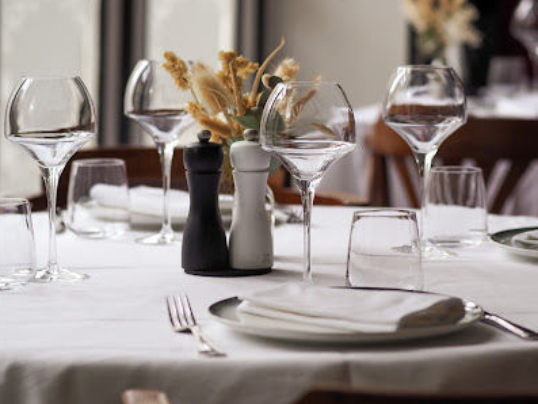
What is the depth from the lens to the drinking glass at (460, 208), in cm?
220.2
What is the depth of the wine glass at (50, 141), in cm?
201.2
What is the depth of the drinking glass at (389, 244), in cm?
187.5
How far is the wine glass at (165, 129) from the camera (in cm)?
223.8
